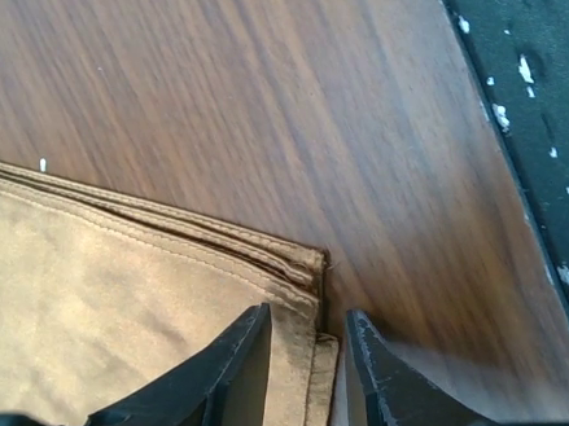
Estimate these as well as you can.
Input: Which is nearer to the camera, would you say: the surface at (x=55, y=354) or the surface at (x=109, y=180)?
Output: the surface at (x=109, y=180)
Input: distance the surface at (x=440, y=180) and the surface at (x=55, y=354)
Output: 187 millimetres
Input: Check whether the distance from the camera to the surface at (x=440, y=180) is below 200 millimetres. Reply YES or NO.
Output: YES
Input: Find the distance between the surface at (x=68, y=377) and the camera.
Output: 228 millimetres
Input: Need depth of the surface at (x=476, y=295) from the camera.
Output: 129 millimetres
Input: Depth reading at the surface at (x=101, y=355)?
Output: 212 millimetres
